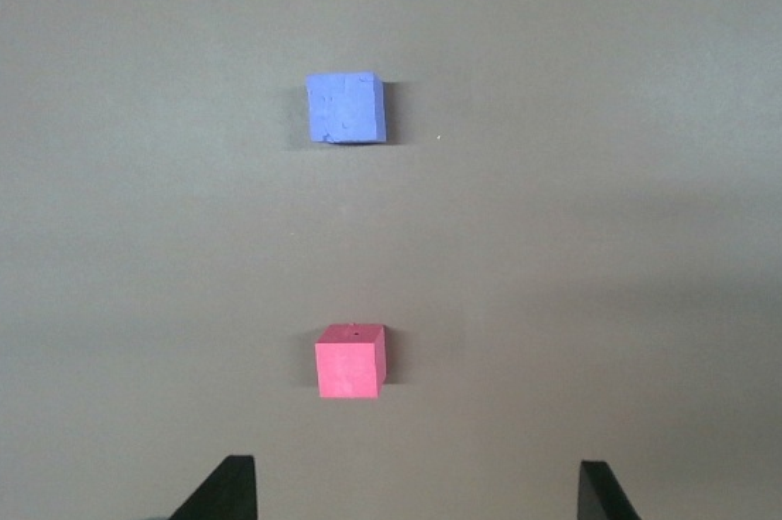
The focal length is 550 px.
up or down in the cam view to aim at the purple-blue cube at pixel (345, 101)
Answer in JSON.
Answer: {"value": "up"}
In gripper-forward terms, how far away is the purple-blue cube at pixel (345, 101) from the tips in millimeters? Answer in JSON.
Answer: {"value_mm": 342}
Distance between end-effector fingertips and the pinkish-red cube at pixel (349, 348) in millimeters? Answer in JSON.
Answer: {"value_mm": 388}
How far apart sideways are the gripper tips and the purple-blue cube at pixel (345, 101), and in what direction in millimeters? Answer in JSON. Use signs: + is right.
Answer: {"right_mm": -86}
